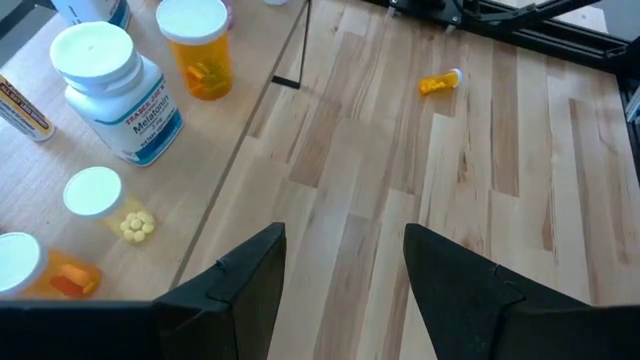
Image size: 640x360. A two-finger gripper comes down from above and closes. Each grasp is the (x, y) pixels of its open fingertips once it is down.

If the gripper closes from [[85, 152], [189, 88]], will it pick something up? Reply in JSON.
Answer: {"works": false, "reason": "slips"}

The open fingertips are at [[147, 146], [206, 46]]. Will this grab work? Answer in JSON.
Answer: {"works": false, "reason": "slips"}

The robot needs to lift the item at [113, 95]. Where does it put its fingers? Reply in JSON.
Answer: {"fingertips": [[53, 119], [177, 66]]}

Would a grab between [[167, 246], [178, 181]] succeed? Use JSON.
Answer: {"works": false, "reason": "slips"}

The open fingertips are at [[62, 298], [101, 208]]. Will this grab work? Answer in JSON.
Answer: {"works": false, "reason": "finger_hits_object"}

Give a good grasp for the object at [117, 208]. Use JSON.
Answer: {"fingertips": [[102, 253], [134, 173]]}

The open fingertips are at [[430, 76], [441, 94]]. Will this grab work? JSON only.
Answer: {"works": true}

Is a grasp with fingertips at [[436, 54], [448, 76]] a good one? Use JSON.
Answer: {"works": false, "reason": "finger_hits_object"}

